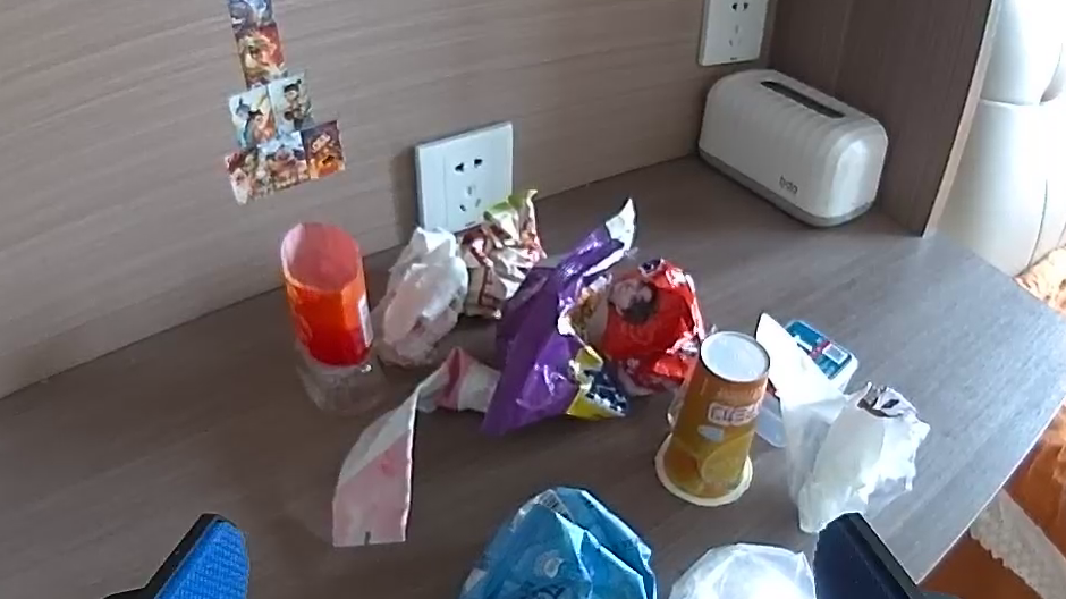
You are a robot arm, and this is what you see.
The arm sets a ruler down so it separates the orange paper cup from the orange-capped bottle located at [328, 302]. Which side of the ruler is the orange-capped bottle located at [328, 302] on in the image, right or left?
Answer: left
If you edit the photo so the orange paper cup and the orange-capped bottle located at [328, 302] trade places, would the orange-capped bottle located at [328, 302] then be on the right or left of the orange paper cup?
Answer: right
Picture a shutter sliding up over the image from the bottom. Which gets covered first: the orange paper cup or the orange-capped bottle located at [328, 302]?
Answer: the orange paper cup
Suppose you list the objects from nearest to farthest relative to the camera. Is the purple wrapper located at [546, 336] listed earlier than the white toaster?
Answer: yes
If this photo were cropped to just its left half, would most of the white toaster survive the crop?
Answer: no
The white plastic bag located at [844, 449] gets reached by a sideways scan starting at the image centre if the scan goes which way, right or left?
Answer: right
